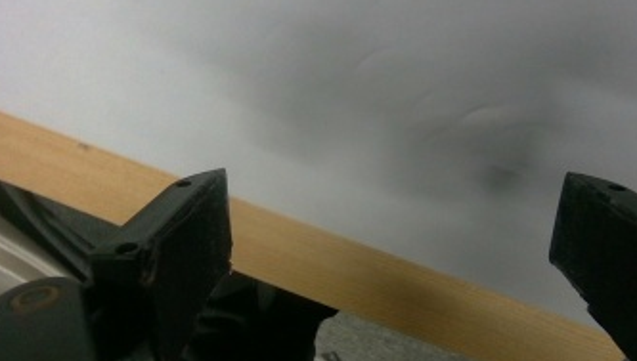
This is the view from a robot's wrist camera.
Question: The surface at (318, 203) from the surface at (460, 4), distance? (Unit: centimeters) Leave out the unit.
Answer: 7.5

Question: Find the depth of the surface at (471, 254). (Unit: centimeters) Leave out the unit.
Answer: 13.4

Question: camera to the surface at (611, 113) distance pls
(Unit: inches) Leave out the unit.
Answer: 4.2

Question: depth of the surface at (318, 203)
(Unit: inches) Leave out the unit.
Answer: 5.6

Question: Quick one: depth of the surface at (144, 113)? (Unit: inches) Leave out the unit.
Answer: 5.7

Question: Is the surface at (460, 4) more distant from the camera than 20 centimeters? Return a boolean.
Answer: False

